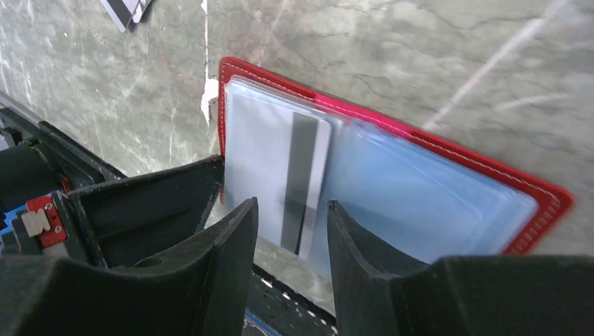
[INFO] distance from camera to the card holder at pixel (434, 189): 5 in
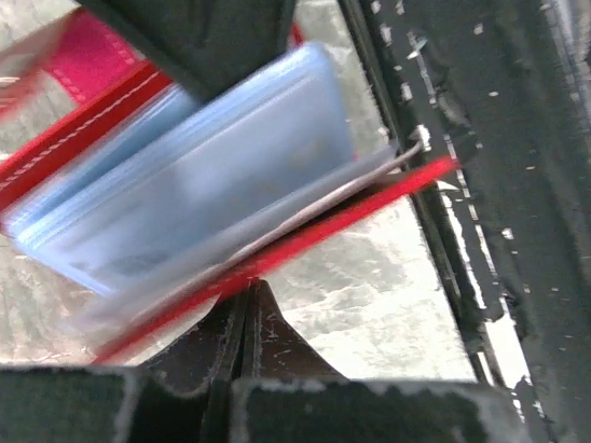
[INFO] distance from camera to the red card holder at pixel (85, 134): 5 in
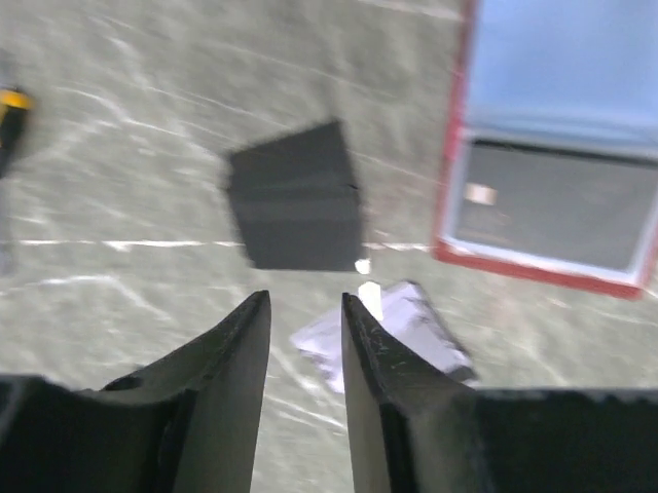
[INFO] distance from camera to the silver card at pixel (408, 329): 11 in
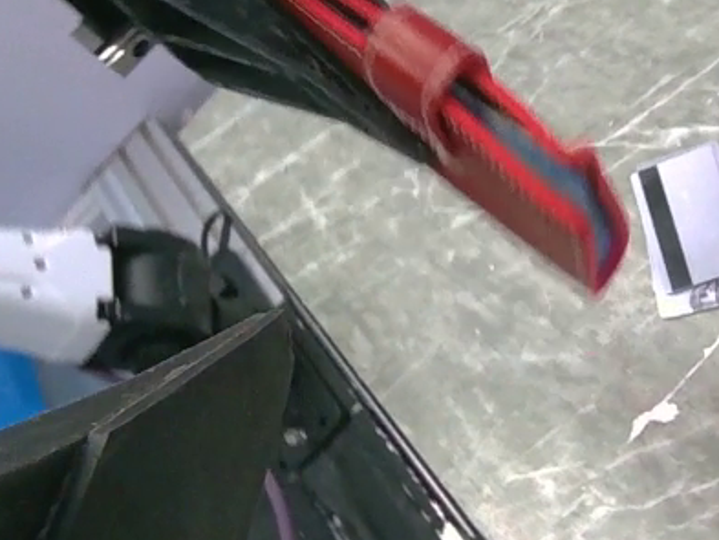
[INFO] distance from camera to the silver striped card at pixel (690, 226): 18 in
